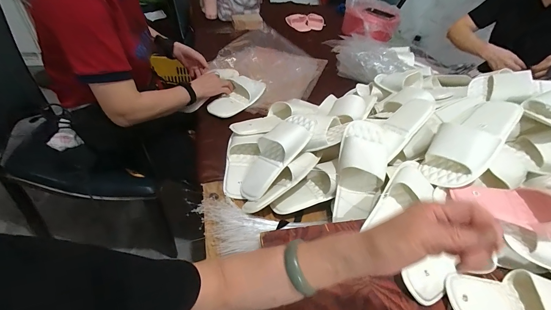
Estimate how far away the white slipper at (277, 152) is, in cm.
60.4
